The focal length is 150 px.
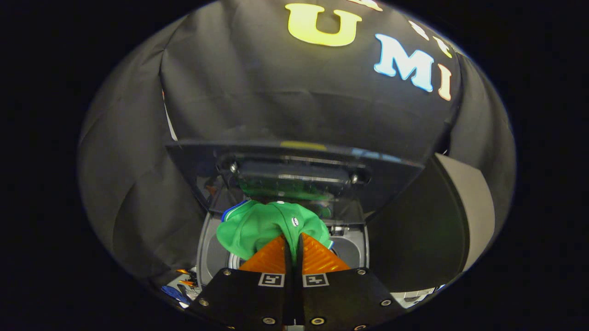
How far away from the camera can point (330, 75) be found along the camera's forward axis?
1.561ft

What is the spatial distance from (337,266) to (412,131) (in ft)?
3.002

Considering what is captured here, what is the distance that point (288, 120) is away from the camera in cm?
61.7

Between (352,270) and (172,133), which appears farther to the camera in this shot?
(172,133)

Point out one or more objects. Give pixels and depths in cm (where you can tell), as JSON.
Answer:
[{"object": "washer", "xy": [209, 250], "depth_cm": 25.0}, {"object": "raised lid", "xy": [294, 174]}]

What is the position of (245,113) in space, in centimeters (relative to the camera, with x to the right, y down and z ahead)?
(-20.9, -27.1, 54.3)

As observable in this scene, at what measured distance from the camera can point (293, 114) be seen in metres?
0.598

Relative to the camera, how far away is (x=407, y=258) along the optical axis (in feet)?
0.713

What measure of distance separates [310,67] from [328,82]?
10.3 centimetres

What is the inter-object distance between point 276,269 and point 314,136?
0.671m

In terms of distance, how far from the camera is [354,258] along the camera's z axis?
0.947ft

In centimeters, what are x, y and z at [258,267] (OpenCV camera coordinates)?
(-2.6, 7.4, 7.9)

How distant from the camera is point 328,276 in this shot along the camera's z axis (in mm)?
64

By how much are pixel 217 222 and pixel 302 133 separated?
54.7 centimetres

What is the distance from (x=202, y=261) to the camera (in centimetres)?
23.3

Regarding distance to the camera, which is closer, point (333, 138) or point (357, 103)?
point (357, 103)

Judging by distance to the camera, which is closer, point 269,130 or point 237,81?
point 237,81

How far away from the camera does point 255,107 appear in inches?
21.18
